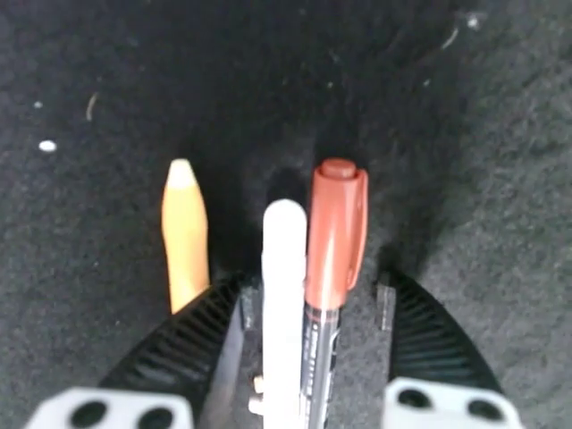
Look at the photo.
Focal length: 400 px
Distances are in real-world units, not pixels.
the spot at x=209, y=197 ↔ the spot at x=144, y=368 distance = 5 cm
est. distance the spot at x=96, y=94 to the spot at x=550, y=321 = 15 cm
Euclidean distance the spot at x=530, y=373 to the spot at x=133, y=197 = 14 cm
